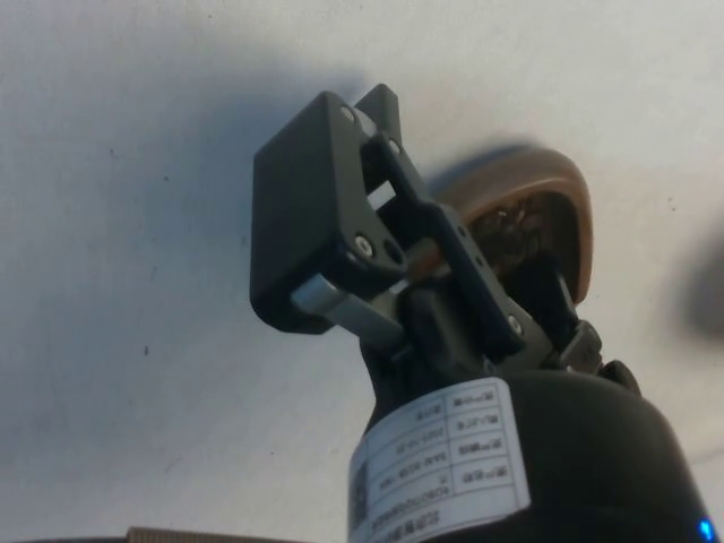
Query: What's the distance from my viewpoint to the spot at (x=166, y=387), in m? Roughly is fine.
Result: Close to 0.31 meters.
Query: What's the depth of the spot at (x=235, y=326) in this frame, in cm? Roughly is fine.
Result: The spot at (x=235, y=326) sits about 30 centimeters away.
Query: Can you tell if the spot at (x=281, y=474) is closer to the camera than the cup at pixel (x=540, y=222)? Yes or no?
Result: no
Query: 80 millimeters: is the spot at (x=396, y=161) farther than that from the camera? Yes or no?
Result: yes
